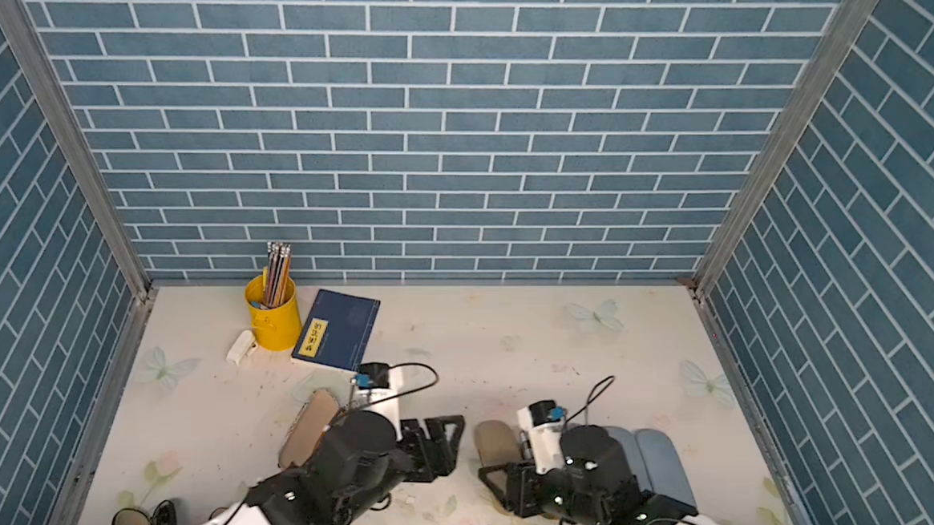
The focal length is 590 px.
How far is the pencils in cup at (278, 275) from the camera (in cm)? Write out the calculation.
Endpoints: (276, 309), (279, 241)
Actual span: about 12.5 cm
Span in the image = sqrt((279 - 276)^2 + (309 - 241)^2) = 68 px
Depth = focal length * actual span / span in the image = 590 * 12.5 / 68 = 108.5 cm
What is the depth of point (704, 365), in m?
1.115
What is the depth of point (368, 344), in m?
1.127
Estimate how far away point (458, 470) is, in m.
0.972
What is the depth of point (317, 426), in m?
1.001
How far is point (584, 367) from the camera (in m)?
1.112
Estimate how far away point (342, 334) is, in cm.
113.3
